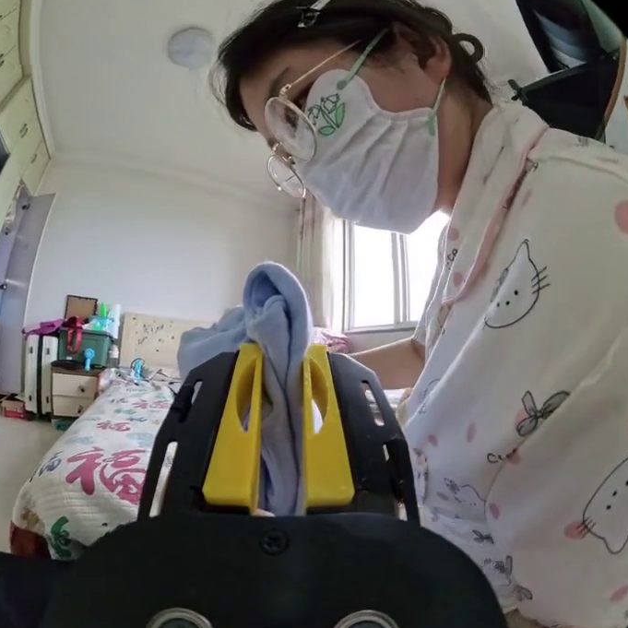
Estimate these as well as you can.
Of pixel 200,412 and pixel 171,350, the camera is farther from pixel 171,350.
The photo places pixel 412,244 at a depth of 2.92 metres.
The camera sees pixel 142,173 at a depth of 2.91 metres.
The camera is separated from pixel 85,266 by 2.40 metres.
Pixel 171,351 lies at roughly 2.89 metres from the camera.
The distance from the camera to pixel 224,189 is 3.70 metres.
